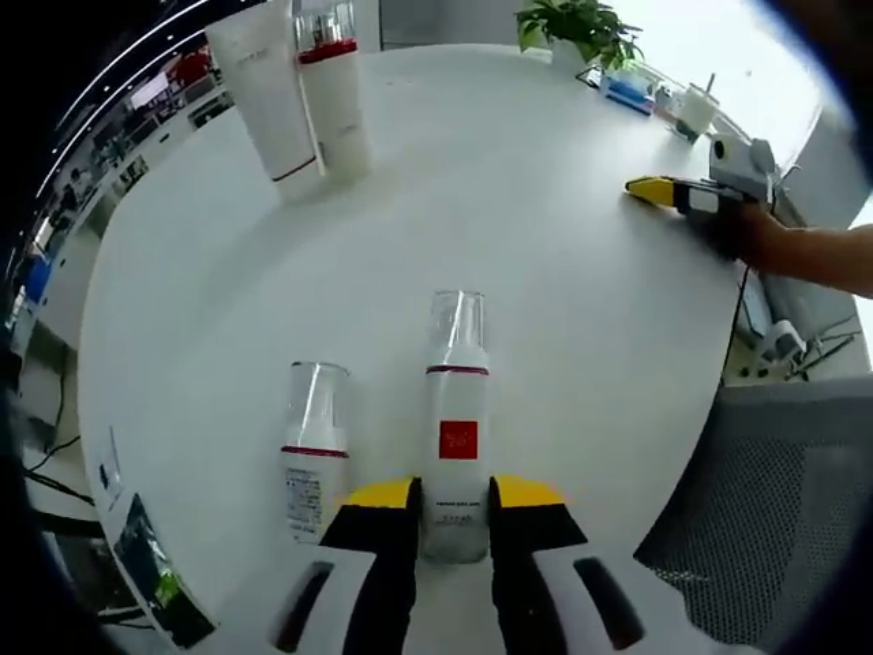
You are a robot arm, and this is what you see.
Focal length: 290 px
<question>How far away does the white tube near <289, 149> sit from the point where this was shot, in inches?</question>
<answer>~6.1 inches.</answer>
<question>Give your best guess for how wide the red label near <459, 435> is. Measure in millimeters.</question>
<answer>~14 millimeters.</answer>
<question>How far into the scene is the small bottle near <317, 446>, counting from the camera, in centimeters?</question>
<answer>~10.5 centimeters.</answer>
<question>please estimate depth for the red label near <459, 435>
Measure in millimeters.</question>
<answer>~105 millimeters.</answer>
